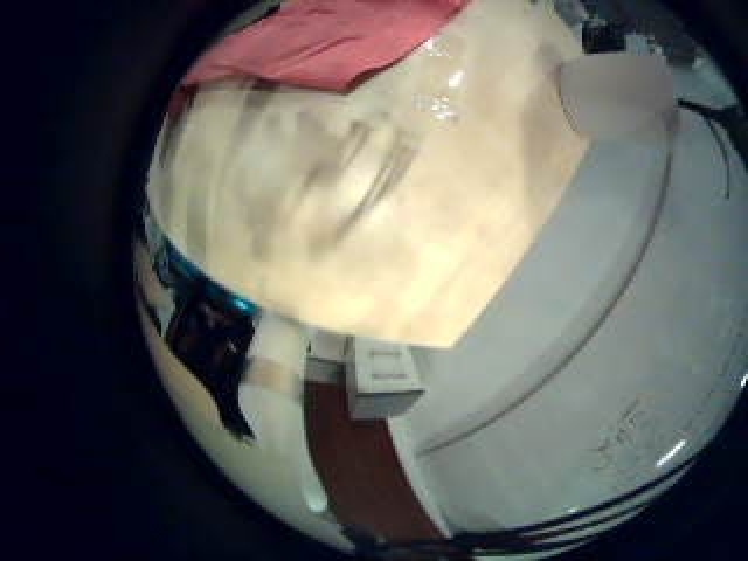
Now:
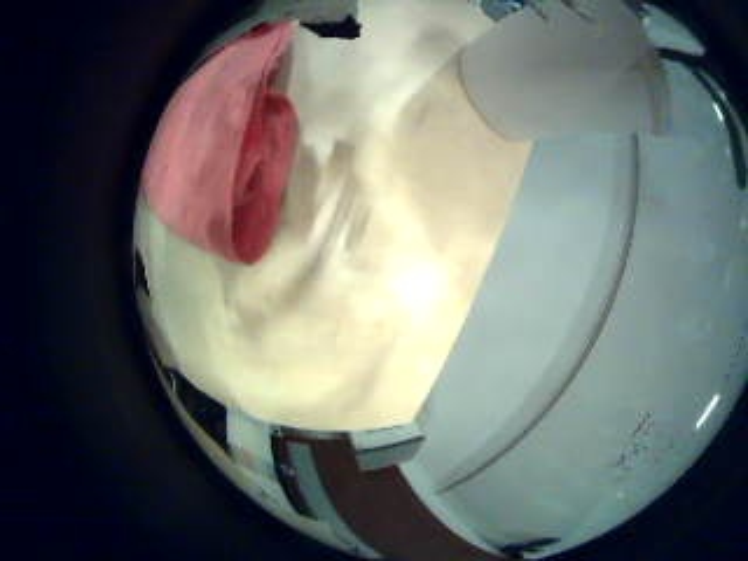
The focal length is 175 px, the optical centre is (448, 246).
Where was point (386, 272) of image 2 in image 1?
[497, 193]
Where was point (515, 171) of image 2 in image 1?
[577, 156]
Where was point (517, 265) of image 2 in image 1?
[549, 243]
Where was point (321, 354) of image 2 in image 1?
[430, 245]
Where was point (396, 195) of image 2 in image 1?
[516, 145]
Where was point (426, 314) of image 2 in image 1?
[506, 236]
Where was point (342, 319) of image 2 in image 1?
[460, 218]
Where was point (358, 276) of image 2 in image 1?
[482, 190]
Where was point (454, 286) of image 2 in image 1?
[527, 222]
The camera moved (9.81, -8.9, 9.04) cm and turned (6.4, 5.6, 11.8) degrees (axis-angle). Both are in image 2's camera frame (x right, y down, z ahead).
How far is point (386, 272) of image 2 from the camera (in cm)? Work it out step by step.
Same point in image 1: (497, 193)
Lens distortion: small
Without the rotation = (497, 193) rotated by (-6.4, -5.6, -11.8) degrees = (469, 208)
Disparity in x = 469 - 386 = 83 px
Pixels from centre = 469 - 448 = 21 px
Depth = (focal length × move right - pixels from centre × move ahead) / disparity = (175 × 9.81 - 21 × 9.04) / 83 = (1716.75 - 189.84) / 83 = 1526.91 / 83 = 18.4 cm
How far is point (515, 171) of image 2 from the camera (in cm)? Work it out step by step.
Same point in image 1: (577, 156)
Lens distortion: too large to triangulate
Estimated depth ≈ 24.8 cm
